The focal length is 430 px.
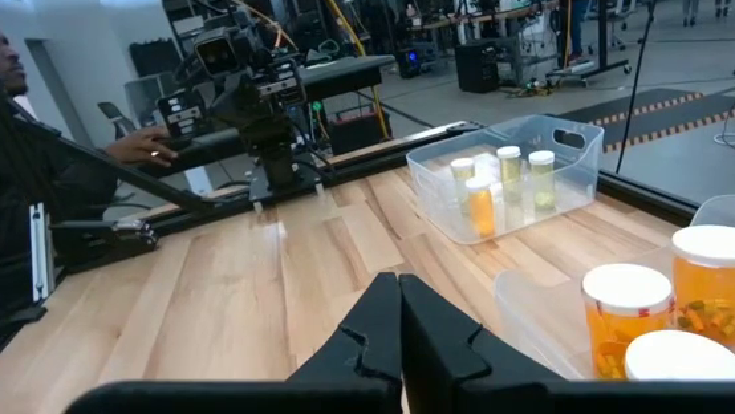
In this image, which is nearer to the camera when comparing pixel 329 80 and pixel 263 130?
pixel 263 130

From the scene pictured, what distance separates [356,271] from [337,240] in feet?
0.30

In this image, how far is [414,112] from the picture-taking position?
4.59 metres

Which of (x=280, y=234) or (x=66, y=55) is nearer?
(x=280, y=234)

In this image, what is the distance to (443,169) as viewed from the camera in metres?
0.60

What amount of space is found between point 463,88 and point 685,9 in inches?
106.25

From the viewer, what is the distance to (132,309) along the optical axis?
0.51m

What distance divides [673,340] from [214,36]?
52.8 cm

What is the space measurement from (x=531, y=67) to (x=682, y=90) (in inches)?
51.35

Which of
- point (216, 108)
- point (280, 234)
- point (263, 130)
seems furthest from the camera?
point (263, 130)

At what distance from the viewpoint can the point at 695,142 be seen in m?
2.75

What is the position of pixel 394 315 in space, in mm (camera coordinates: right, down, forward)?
(5, 20, 80)

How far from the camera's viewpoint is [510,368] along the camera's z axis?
61 millimetres

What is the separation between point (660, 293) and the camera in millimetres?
237

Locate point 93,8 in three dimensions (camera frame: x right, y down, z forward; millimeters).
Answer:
(-2786, -2016, 4347)

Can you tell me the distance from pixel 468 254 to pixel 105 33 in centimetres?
520.8

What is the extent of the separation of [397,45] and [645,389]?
558.4 centimetres

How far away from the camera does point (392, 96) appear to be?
5241 mm

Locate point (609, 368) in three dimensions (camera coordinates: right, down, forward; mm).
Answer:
(149, 100, 264)

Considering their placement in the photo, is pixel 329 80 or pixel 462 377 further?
pixel 329 80

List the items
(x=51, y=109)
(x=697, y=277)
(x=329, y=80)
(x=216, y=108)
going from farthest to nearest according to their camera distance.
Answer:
(x=51, y=109)
(x=329, y=80)
(x=216, y=108)
(x=697, y=277)

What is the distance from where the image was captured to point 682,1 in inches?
216.69

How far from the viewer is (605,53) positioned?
13.507 feet
